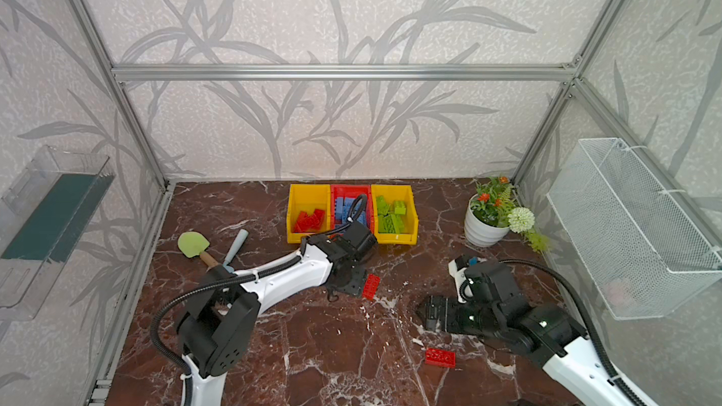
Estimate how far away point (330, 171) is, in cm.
124.9
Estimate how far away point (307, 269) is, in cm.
60.2
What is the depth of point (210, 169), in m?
1.236
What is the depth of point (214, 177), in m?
1.268
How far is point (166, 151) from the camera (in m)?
1.176
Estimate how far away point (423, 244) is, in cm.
107.6
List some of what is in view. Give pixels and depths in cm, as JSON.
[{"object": "teal toy trowel", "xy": [241, 236], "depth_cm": 106.3}, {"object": "green toy spade", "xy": [191, 245], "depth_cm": 107.1}]
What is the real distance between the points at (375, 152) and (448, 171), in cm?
26.6
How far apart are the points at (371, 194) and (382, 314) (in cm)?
34.7
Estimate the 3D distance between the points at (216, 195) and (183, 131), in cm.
21.8
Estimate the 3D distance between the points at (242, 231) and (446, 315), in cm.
61.9
